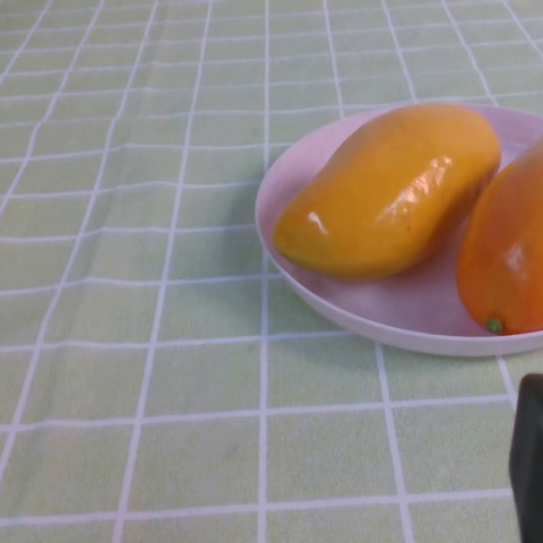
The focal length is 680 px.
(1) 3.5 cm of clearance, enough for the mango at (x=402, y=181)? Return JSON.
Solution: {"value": false}
